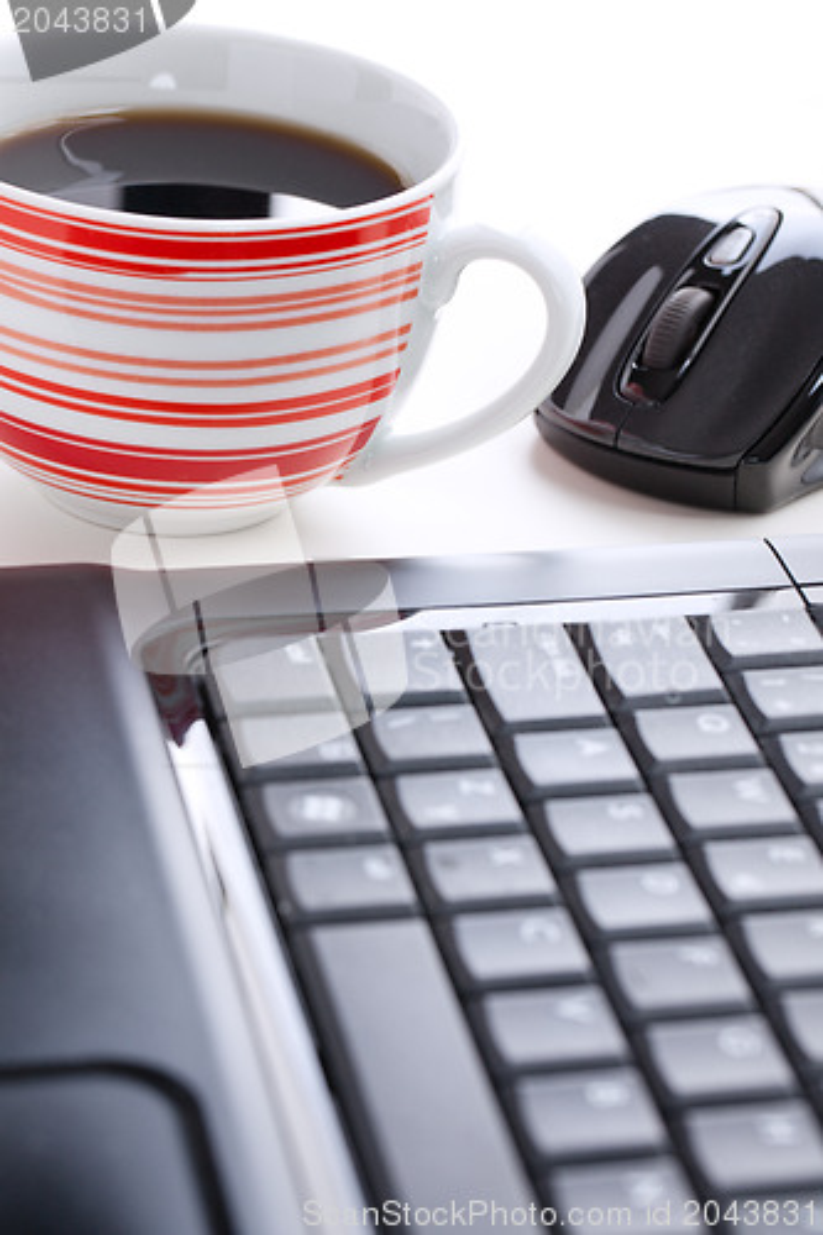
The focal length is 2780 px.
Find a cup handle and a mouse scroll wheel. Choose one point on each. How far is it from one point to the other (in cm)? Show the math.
Cup handle: at (522, 389), depth ≈ 55.4 cm
Mouse scroll wheel: at (675, 327), depth ≈ 57.3 cm
Difference in the image plane ≈ 3.5 cm
Depth difference = 57.3 − 55.4 = 1.9 cm
Distance = √(difference in the image plane² + depth difference²) = √(3.5² + 1.9²) = 4.0 cm
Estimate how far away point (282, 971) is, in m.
0.42
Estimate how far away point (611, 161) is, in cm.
74.5
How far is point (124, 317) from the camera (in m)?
0.51
